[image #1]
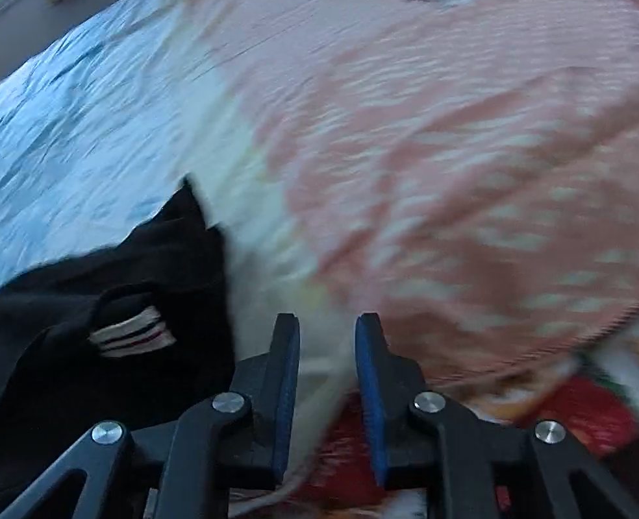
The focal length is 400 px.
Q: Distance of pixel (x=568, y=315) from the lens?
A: Looks like 15.0 cm.
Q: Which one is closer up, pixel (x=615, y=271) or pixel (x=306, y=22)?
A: Going with pixel (x=615, y=271).
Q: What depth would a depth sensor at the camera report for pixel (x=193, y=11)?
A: Depth: 60.4 cm.
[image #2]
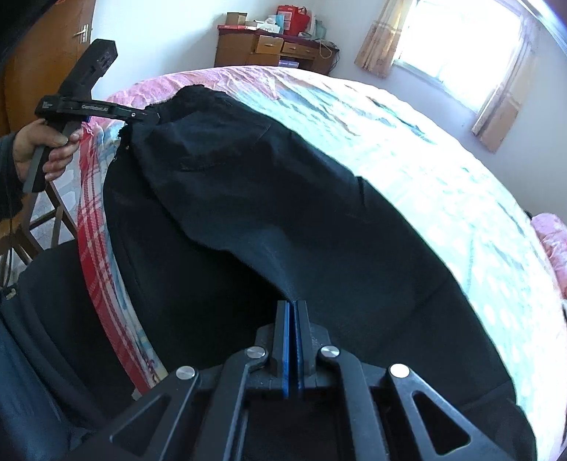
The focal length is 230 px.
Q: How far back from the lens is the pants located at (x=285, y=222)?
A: Looks like 17.2 cm.
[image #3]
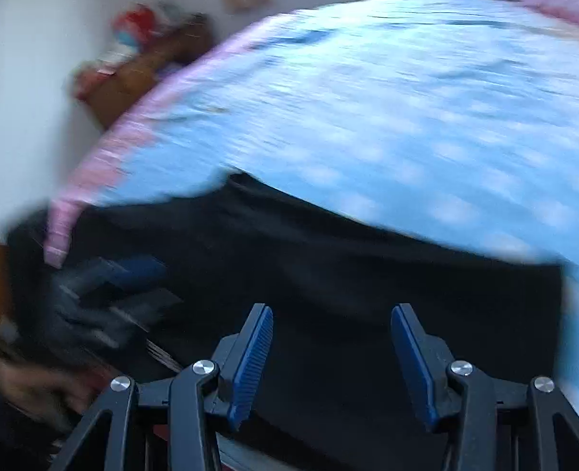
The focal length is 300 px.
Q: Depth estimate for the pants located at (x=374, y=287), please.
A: 18.8 cm from the camera.
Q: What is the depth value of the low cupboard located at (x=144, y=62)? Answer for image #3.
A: It's 162.2 cm away.
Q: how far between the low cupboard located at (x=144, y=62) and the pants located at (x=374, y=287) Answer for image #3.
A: That's roughly 218.9 cm.
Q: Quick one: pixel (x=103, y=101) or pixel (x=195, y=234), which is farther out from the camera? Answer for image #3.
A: Pixel (x=103, y=101).
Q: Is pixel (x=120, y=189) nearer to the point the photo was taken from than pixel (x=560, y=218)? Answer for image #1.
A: No
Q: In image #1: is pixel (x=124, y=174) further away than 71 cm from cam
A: No
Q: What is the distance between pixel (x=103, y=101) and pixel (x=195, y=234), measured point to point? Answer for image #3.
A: Roughly 212.1 cm in a straight line.
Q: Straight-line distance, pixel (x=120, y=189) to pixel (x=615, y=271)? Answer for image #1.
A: 32.4 cm
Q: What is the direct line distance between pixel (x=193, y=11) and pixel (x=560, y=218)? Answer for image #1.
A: About 71.4 cm, straight-line.
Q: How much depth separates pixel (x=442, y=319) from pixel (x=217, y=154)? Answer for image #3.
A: Roughly 25.6 cm farther from the camera.
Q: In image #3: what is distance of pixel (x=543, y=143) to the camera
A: Its depth is about 21.0 cm.
